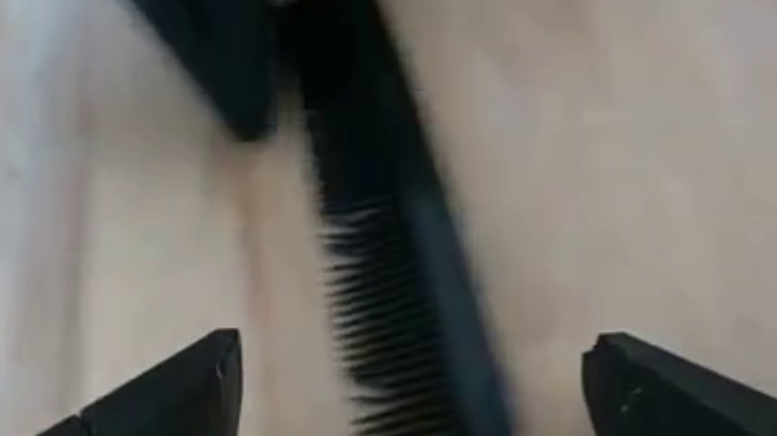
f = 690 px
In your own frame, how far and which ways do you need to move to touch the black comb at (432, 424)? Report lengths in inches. 0.2 in right, 0.7 in down, 0.3 in forward.
